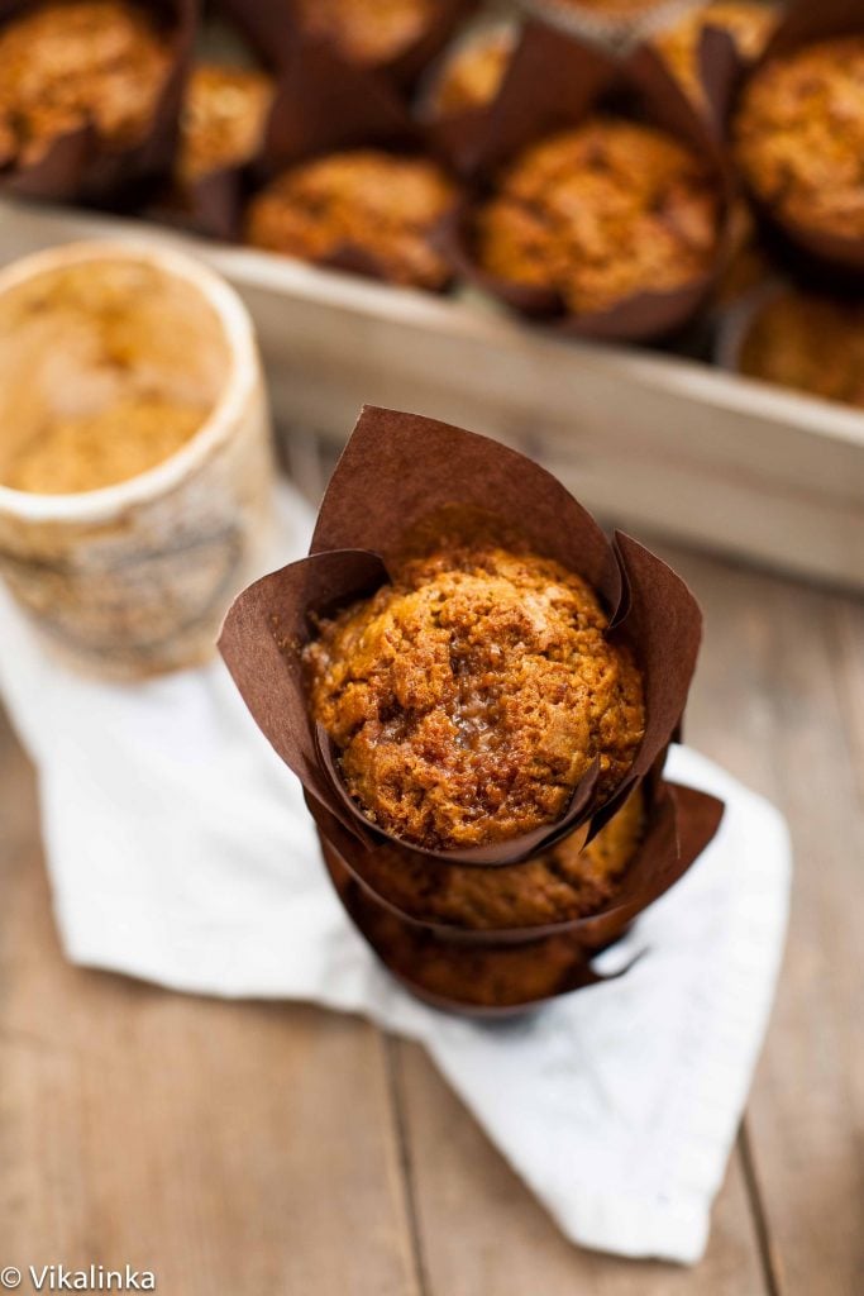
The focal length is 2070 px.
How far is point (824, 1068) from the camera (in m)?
0.551
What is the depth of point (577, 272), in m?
0.567
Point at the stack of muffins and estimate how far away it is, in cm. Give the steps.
Pixel: (475, 715)
Opposite edges: (391, 415), (557, 990)
Apparent size = sqrt((557 - 391)^2 + (990 - 415)^2) = 598 px
Physical size ≈ 12.6 cm
Distance = focal length * physical size / apparent size = 2070 * 12.6 / 598 = 43.6 cm
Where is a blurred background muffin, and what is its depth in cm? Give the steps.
Pixel: (601, 217)
Opposite edges: (475, 232), (717, 201)
Apparent size = sqrt((717 - 475)^2 + (232 - 201)^2) = 244 px
Physical size ≈ 6.8 cm
Distance = focal length * physical size / apparent size = 2070 * 6.8 / 244 = 57.7 cm
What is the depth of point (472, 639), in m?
0.425
